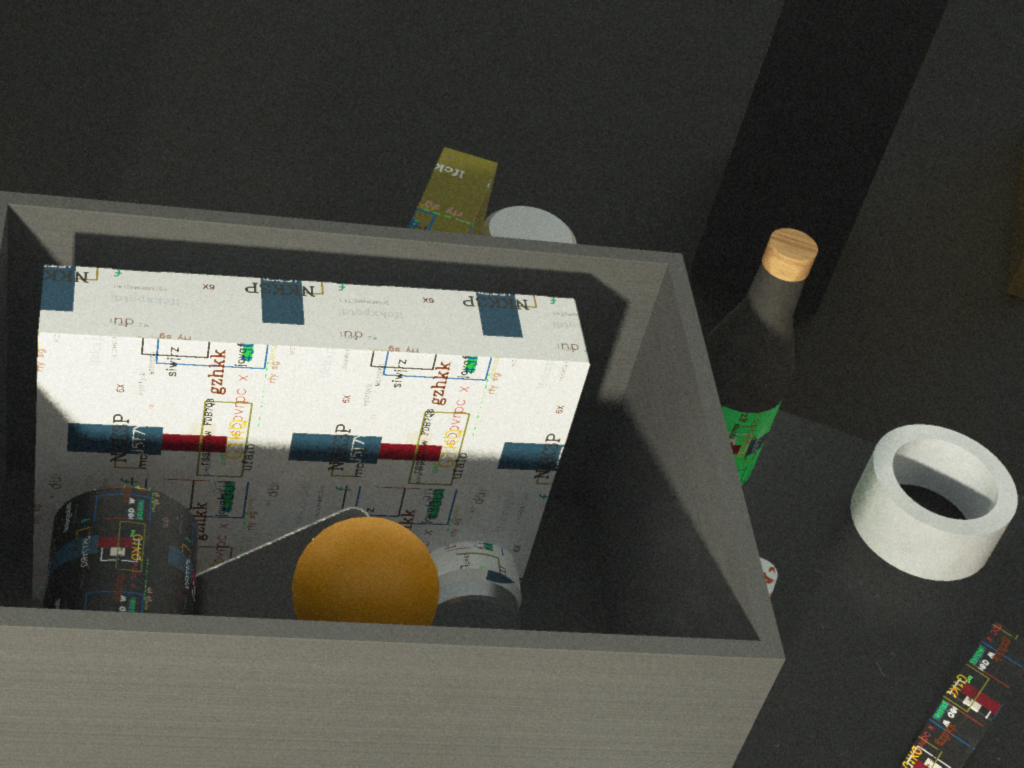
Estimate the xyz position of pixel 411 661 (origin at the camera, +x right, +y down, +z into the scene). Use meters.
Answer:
(-0.047, 0.129, 0.825)

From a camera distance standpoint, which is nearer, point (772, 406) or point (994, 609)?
point (772, 406)

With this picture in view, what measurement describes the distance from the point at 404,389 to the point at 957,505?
1.630 ft

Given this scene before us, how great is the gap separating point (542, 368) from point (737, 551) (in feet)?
0.506

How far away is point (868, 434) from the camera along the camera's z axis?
100.53 inches

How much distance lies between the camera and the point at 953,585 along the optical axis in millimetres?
1224

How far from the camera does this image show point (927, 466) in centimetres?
127.5

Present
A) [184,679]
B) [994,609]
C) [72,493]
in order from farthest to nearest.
[994,609]
[72,493]
[184,679]

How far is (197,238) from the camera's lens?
3.303ft

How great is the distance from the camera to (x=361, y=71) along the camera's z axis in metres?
2.953

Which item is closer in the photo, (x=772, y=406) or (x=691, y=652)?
(x=691, y=652)

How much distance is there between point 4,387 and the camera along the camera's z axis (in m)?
1.055

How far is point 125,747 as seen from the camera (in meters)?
0.850

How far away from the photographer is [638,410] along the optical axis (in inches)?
43.08

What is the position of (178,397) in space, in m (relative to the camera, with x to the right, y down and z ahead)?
(-0.179, 0.007, 0.954)

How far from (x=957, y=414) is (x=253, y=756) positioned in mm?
1931

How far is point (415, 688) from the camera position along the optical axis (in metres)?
0.840

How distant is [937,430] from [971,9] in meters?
2.469

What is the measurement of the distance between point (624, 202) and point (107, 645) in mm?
2114

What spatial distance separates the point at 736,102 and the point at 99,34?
1090mm

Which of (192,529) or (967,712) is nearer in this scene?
(192,529)

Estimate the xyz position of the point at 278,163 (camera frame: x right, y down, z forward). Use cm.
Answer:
(-35.9, -33.9, 273.2)

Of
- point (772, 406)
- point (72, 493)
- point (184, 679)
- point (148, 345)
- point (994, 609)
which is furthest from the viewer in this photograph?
point (994, 609)
